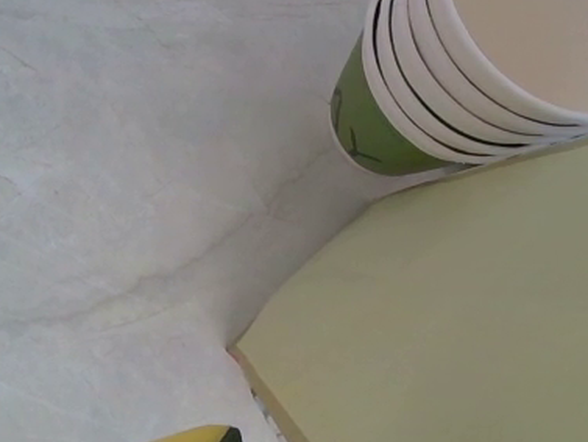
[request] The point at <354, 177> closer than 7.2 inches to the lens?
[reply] No.
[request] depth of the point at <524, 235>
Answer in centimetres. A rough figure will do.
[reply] Roughly 13 centimetres.
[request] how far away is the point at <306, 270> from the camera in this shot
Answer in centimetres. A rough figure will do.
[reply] Roughly 30 centimetres.
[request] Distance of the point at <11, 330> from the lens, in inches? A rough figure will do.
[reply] Roughly 11 inches.
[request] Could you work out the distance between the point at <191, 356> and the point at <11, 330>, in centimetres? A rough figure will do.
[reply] Roughly 8 centimetres.
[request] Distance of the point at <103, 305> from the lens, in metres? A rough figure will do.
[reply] Roughly 0.30 metres.
